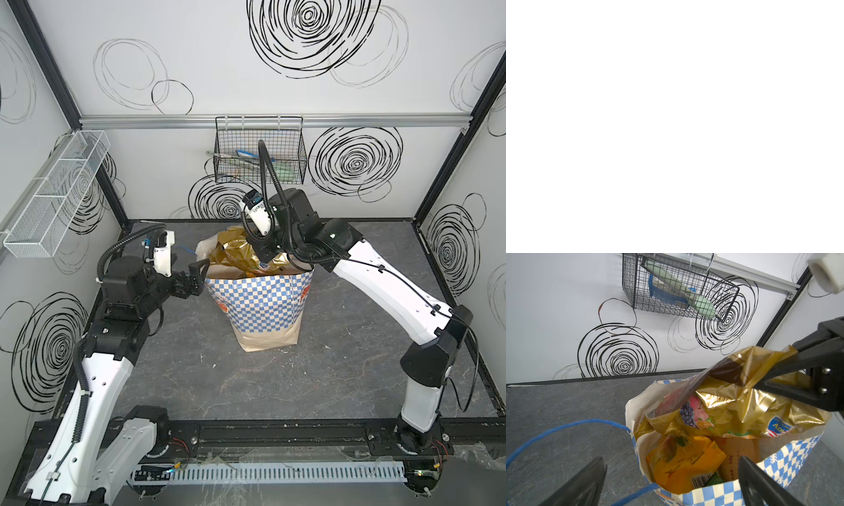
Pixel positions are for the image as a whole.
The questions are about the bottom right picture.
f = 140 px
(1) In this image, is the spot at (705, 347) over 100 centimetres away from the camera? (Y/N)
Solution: N
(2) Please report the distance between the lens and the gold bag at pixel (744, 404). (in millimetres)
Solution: 191 millimetres
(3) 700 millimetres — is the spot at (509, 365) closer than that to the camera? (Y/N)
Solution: Y
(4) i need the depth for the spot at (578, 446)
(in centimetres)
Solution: 36.2 centimetres
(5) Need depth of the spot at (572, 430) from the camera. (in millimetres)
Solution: 386 millimetres
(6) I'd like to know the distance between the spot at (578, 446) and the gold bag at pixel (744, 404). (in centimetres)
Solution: 40.8 centimetres
